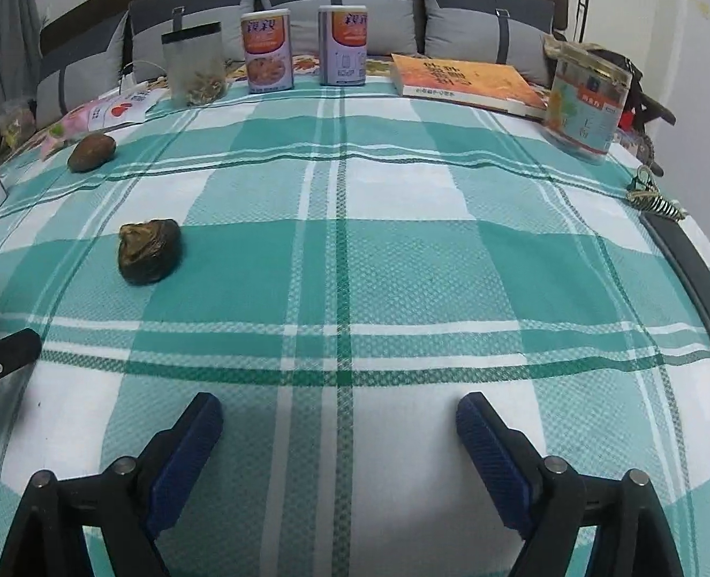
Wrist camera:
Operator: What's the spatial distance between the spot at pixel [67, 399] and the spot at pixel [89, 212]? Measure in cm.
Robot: 17 cm
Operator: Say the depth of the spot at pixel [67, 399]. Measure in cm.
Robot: 10 cm
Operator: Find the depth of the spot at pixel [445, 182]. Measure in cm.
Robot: 22 cm
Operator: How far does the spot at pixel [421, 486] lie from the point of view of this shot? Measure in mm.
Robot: 96 mm
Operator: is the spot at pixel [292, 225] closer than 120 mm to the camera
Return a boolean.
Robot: False
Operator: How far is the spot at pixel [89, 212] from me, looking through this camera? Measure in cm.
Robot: 20 cm
